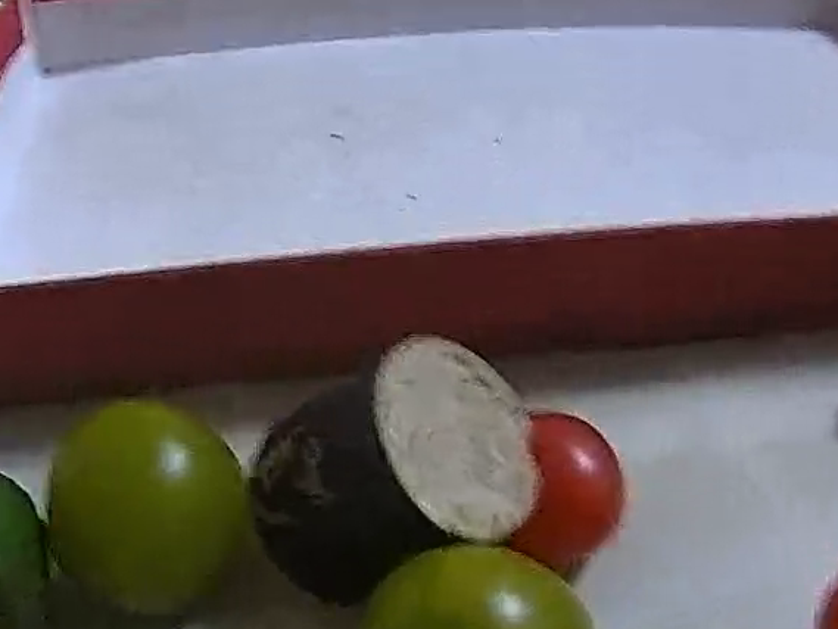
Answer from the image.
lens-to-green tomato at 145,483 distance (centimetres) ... 17
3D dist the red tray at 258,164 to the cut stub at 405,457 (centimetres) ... 17
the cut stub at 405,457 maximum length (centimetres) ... 5
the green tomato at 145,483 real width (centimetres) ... 3
